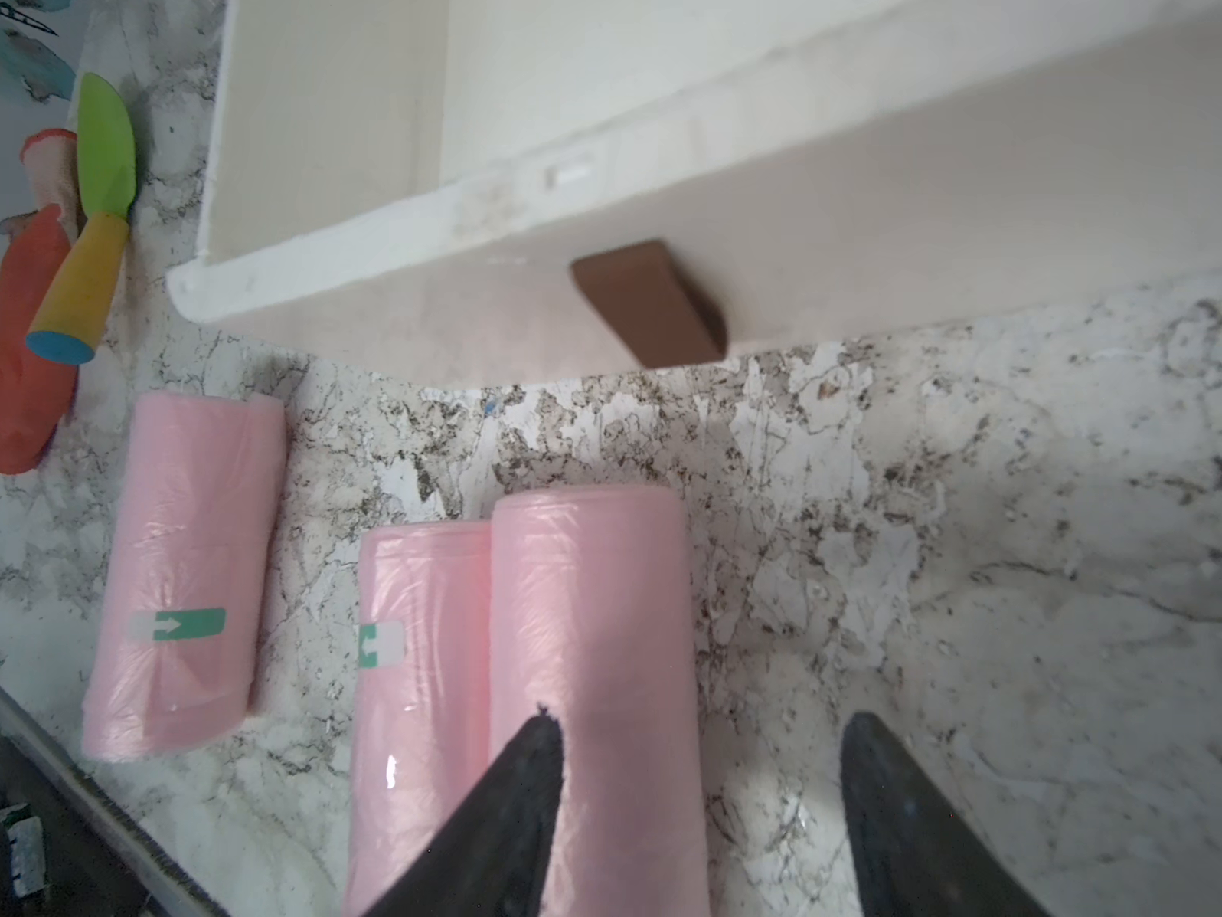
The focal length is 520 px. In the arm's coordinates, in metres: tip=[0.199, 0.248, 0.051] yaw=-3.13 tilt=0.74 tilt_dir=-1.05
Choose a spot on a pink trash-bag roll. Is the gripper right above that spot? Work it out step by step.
Pink trash-bag roll: at (205, 452)
Spot straight below the gripper: (760, 687)
Error right in the picture: about -0.215 m
Error up in the picture: about 0.065 m
Picture right, in the arm's axes = (cos(yaw), sin(yaw)) = (cos(-3.13), sin(-3.13)) = (-1.000, -0.012)
Picture up, in the arm's axes = (-sin(yaw), cos(yaw)) = (0.012, -1.000)
Move = error right * picture right + error up * picture up = -0.215 * (-1.000, -0.012) + 0.065 * (0.012, -1.000) = (0.216, -0.062) m
New position = tip + move = (0.199, 0.248) + (0.216, -0.062) = (0.415, 0.186) m
Distance to move = sqrt(0.216^2 + (-0.062)^2) = 0.225 m
Lined up (within 0.02 m)? 0.225 >= 0.02, so no
